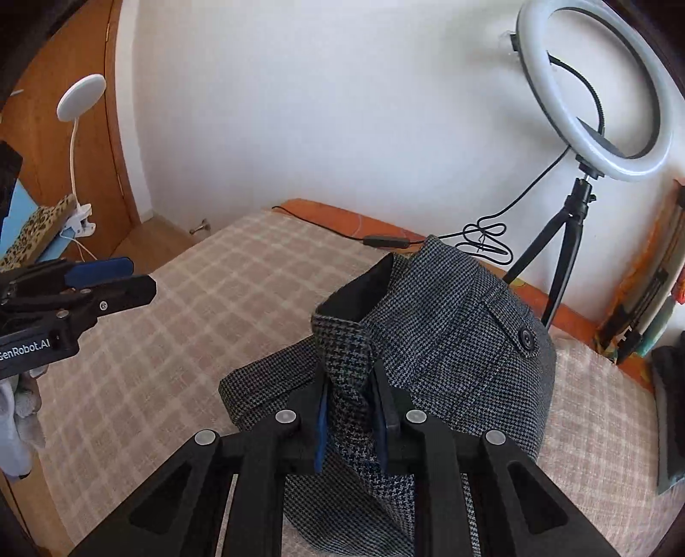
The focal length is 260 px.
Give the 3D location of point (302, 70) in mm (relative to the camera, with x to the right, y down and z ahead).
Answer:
(-84, -429, 369)

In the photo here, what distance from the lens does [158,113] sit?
64.3 centimetres

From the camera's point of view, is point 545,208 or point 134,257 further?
point 134,257

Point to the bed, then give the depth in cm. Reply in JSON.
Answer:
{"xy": [192, 300], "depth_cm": 31.0}

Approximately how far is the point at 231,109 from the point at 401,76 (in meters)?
0.444

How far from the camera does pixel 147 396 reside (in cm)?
20.6

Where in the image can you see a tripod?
[579,200]

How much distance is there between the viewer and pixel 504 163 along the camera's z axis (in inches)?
11.34

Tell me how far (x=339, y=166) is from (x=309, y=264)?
235 mm

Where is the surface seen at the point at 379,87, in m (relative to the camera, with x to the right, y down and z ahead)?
(0.054, -0.328, 0.326)

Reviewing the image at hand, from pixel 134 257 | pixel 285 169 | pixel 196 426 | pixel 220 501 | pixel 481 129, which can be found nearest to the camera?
pixel 220 501

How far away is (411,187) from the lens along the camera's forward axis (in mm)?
410

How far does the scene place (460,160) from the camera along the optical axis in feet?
1.078

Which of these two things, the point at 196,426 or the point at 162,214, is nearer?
the point at 196,426

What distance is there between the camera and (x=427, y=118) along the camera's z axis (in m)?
0.319

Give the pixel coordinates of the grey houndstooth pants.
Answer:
(450, 342)

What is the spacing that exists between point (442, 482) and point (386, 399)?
0.040 meters

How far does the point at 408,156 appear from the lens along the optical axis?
1.242ft

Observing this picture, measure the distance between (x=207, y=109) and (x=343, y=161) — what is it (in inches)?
18.61

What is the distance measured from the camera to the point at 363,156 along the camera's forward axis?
1.402 feet
